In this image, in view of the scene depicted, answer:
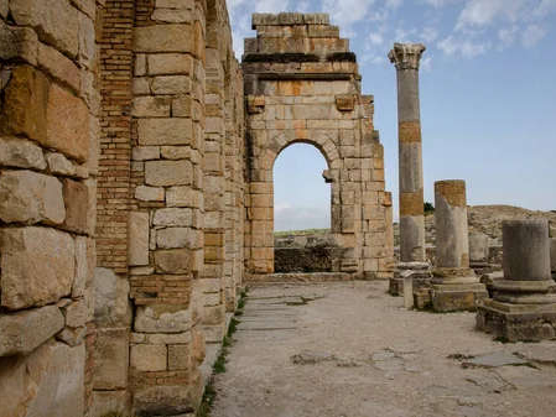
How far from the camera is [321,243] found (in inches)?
779

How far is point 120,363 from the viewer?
4.68 metres

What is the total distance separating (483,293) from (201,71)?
800 centimetres

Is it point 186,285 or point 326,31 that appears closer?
point 186,285

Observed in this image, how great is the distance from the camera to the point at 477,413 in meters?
4.65

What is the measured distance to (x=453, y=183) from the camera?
11414mm

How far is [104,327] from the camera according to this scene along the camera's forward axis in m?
4.75

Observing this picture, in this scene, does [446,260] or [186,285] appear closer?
[186,285]

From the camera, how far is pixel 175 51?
4.89 m

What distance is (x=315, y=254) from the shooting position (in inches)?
726

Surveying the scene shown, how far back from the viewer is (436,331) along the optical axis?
8.47 meters

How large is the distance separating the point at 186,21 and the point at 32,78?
10.4ft

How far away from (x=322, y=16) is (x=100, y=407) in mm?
16092

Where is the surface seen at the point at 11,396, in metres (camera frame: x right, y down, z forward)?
(-0.91, 0.64, 1.85)

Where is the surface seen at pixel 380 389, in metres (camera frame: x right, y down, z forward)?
(1.07, 1.88, 5.47)

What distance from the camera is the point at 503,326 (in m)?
7.61

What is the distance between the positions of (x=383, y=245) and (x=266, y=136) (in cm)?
519

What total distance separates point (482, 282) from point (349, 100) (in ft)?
26.3

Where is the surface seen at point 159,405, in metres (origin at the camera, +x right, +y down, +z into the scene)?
(-1.02, 1.69, 4.58)

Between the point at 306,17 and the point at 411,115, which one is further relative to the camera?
the point at 306,17

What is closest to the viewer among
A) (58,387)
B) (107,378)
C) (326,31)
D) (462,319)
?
(58,387)

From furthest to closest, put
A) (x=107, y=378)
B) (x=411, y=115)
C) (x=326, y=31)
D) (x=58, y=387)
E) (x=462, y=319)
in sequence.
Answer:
(x=326, y=31), (x=411, y=115), (x=462, y=319), (x=107, y=378), (x=58, y=387)

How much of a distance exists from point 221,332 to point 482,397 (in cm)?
373
